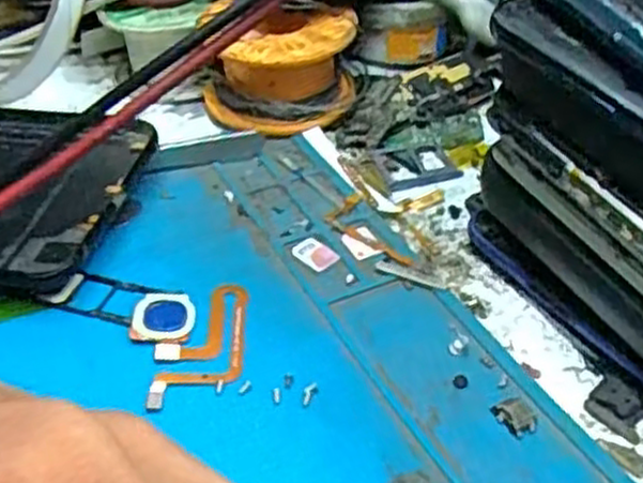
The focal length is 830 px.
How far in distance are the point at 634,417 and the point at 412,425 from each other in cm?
5.0

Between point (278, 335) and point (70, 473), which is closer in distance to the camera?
point (70, 473)

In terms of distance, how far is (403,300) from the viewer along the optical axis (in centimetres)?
21.9

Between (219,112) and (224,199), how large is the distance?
51 millimetres

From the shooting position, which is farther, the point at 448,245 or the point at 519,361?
the point at 448,245

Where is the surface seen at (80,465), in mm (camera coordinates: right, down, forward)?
(-23, 22, 79)

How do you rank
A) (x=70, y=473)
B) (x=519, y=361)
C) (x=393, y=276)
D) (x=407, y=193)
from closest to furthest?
1. (x=70, y=473)
2. (x=519, y=361)
3. (x=393, y=276)
4. (x=407, y=193)

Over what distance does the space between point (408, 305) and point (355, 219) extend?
0.04m

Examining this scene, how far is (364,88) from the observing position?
0.988 ft

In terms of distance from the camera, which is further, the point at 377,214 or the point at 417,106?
the point at 417,106

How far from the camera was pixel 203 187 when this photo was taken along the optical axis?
0.26m

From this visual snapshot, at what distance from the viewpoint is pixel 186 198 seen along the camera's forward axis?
25.9 cm

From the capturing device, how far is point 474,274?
231 millimetres

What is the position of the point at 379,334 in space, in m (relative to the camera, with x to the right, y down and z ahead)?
(0.014, 0.024, 0.210)

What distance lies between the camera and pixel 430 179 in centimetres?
26.5

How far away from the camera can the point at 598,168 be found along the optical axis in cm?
17.9

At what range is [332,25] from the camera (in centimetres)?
27.9

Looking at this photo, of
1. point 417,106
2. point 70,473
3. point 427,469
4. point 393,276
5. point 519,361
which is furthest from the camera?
point 417,106

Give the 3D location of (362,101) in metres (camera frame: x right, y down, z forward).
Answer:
(0.014, -0.048, 0.291)

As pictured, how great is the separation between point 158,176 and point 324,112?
0.06m

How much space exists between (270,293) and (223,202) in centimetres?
4.4

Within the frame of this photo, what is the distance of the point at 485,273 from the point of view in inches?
9.07

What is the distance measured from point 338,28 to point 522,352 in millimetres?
130
